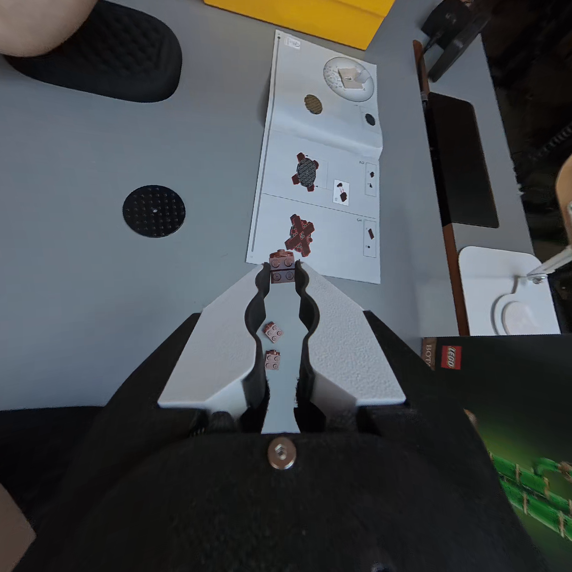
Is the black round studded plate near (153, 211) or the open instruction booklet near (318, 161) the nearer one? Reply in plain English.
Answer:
the black round studded plate
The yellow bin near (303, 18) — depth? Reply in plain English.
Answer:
Roughly 37 cm.
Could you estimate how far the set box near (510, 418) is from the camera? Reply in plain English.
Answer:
19 cm or so.
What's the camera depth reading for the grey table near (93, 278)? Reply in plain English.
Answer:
It's 24 cm away.
